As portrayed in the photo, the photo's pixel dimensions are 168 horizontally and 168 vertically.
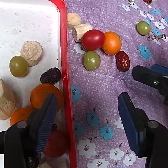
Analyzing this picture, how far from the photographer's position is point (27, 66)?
6.76 inches

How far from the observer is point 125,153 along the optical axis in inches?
7.29

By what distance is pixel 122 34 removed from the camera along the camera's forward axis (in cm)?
25.3

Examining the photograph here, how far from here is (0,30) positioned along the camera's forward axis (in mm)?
182

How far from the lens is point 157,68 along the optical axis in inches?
7.80

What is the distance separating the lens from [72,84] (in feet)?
0.653

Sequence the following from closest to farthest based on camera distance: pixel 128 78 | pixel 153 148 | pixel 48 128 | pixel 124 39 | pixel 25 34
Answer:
1. pixel 153 148
2. pixel 48 128
3. pixel 25 34
4. pixel 128 78
5. pixel 124 39

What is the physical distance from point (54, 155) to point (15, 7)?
0.222 m

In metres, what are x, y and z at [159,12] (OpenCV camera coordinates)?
(0.193, -0.176, 0.309)

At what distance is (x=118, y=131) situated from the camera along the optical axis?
0.195 meters

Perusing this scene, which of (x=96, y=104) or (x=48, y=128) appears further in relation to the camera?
(x=96, y=104)

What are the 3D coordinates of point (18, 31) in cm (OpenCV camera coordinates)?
(-9.7, -7.3, 19.2)

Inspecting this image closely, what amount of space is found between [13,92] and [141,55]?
0.215m

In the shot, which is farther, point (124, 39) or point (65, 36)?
point (124, 39)

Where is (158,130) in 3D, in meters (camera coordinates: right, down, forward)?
(0.041, 0.028, 0.072)

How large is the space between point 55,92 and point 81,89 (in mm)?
47

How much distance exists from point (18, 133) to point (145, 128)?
0.226 ft

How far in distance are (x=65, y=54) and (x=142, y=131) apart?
0.450ft

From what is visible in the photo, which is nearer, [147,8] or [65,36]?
[65,36]

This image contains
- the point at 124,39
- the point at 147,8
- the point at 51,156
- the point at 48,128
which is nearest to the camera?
the point at 48,128

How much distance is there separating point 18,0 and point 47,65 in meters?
0.125

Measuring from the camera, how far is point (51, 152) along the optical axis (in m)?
0.143

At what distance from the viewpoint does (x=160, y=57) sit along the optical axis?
25.9 cm
